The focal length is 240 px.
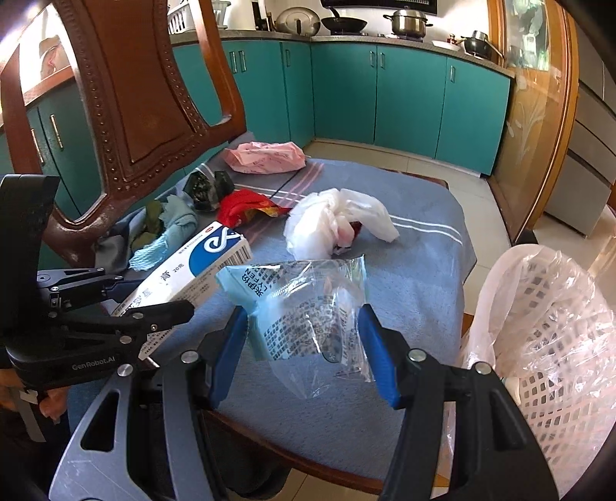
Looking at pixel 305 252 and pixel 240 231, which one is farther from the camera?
pixel 240 231

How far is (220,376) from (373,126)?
62.81 inches

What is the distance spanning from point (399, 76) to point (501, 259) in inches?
55.21

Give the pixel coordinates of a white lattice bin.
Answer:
(554, 347)

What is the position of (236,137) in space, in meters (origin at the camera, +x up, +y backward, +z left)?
(0.219, -0.410, 0.132)

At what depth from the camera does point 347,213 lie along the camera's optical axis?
21.4 centimetres

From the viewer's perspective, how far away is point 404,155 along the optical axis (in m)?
1.395

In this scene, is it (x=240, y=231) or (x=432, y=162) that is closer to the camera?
(x=240, y=231)

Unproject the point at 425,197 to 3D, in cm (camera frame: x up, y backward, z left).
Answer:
(7.4, -29.5, -16.9)

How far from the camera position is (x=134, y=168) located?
0.248 m

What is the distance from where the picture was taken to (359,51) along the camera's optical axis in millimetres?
1011

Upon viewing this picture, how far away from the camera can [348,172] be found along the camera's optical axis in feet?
1.160

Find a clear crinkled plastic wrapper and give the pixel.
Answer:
(308, 305)

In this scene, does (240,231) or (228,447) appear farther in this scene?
(240,231)

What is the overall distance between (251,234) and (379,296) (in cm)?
16.2

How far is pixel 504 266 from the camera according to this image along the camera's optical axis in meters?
0.152

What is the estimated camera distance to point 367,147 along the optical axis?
1.475 m

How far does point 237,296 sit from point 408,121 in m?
1.524

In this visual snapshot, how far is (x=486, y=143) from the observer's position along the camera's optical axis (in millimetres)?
1045
